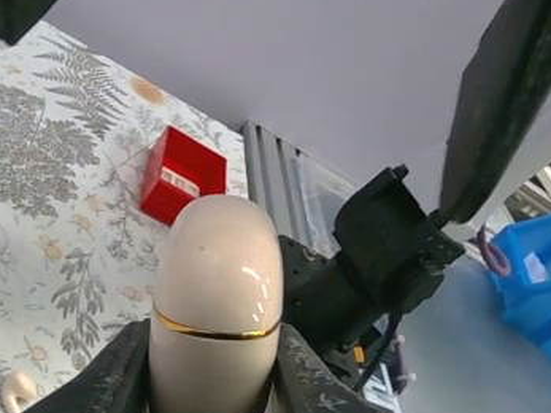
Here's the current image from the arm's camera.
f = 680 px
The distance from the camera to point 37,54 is 62.6 cm.
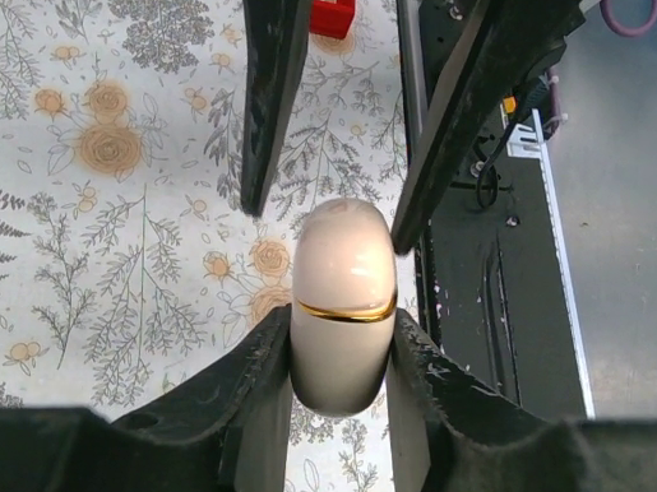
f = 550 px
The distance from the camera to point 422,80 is 49.7 cm.
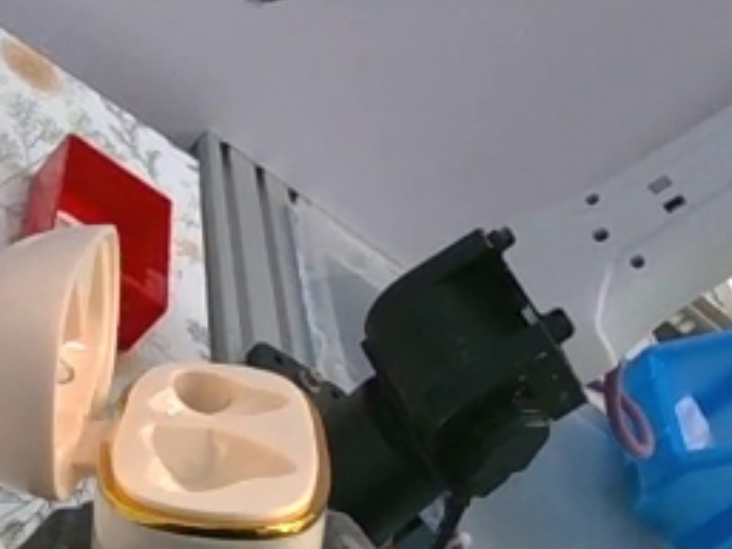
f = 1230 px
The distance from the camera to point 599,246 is 50.4 cm.
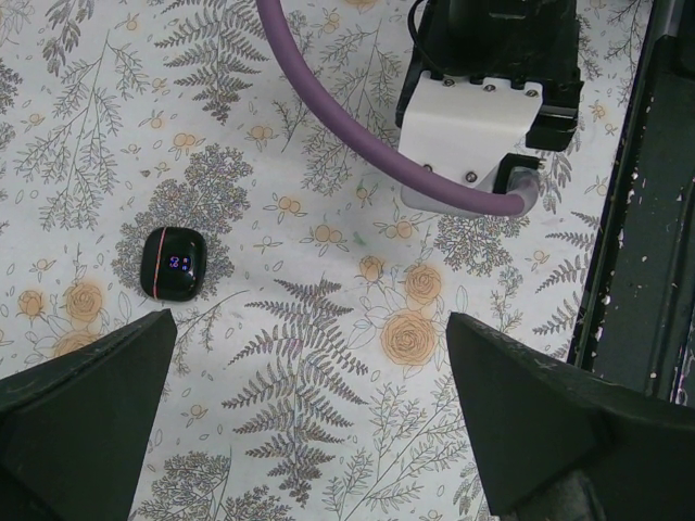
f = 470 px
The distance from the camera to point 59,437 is 8.0 cm.
